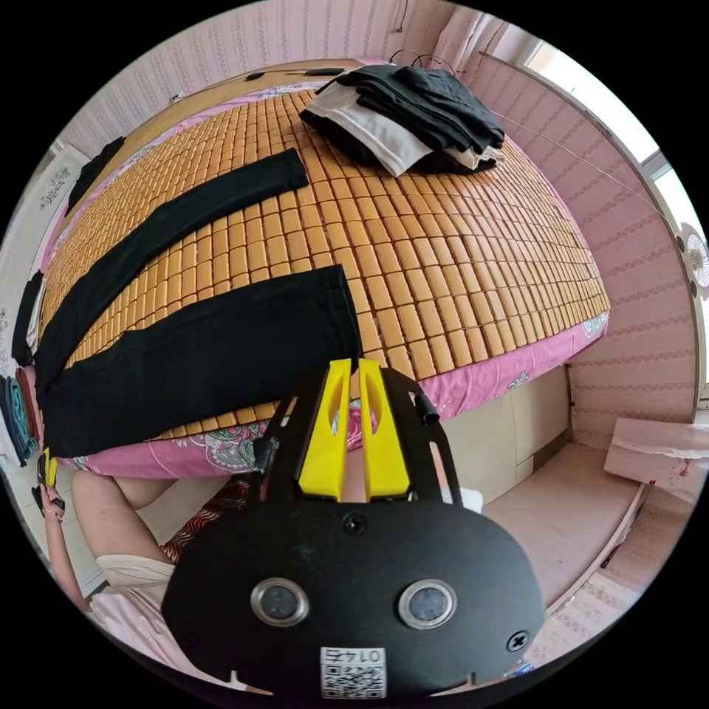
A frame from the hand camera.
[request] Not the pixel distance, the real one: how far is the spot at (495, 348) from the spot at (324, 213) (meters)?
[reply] 0.268 m
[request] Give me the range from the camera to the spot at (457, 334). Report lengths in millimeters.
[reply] 217 mm
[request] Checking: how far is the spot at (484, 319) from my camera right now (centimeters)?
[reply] 22.1 cm
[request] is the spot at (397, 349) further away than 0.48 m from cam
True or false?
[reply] False
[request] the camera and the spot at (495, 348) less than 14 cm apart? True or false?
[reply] False
